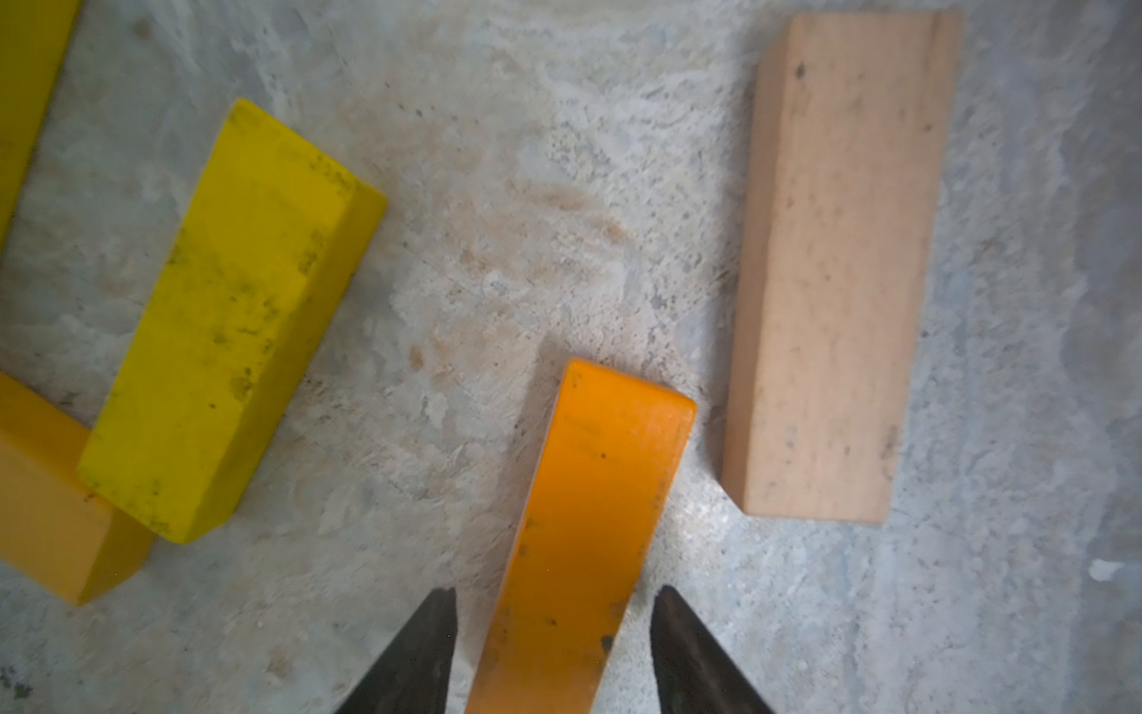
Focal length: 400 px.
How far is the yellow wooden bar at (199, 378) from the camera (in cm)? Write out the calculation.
Physical size ≈ 8.7 cm
Opposite edges: (132, 514), (314, 147)
Size in the image = √((314 - 132)² + (514 - 147)²) = 410 px
Distance = focal length × physical size / size in the image = 400 × 8.7 / 410 = 8.5 cm
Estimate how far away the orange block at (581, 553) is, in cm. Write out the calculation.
Physical size ≈ 2.7 cm
Opposite edges: (517, 534), (640, 571)
Size in the image = √((640 - 517)² + (571 - 534)²) = 128 px
Distance = focal length × physical size / size in the image = 400 × 2.7 / 128 = 8.4 cm
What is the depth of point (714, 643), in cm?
7.3
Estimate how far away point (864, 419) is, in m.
0.08
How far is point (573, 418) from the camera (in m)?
0.08
